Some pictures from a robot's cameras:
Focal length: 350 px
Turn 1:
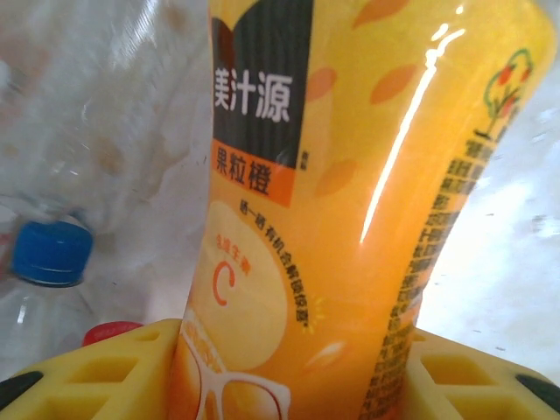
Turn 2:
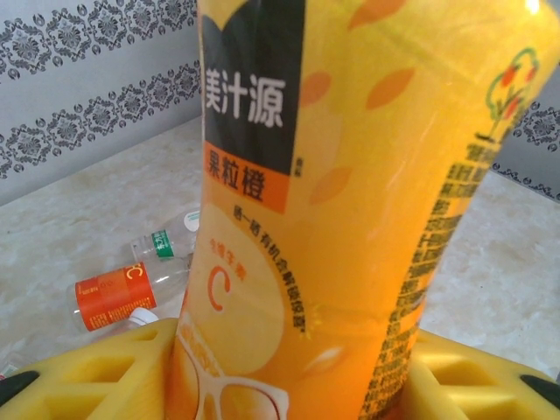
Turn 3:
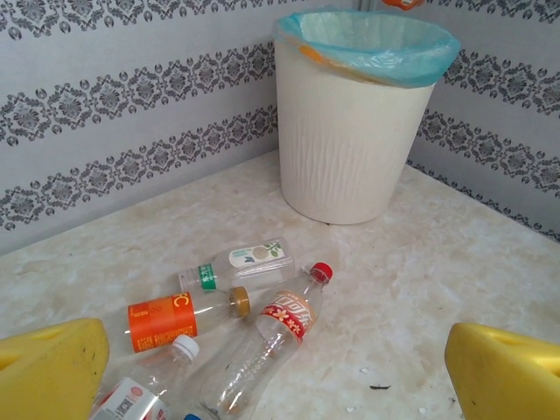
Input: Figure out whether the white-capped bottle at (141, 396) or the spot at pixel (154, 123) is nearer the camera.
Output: The white-capped bottle at (141, 396), I think.
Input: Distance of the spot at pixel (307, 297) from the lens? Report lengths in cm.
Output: Roughly 44.6 cm.
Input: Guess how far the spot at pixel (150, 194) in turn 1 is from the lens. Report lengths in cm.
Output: About 18.5 cm from the camera.
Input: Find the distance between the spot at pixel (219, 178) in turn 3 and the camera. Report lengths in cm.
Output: I'd estimate 73.2 cm.
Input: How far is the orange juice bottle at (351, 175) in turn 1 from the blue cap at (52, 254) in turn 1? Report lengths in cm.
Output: My estimate is 15.1 cm.
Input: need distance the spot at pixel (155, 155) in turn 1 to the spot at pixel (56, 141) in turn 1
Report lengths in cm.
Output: It comes to 5.5 cm.
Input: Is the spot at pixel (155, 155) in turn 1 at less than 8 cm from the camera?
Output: no
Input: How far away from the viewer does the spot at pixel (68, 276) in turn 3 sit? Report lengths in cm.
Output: I'd estimate 52.7 cm.
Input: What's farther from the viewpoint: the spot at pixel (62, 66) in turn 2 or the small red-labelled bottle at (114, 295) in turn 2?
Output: I think the spot at pixel (62, 66) in turn 2.
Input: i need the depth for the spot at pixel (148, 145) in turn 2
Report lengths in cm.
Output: Approximately 65.2 cm.
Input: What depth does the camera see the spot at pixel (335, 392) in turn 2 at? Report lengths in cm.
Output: Roughly 5.8 cm.
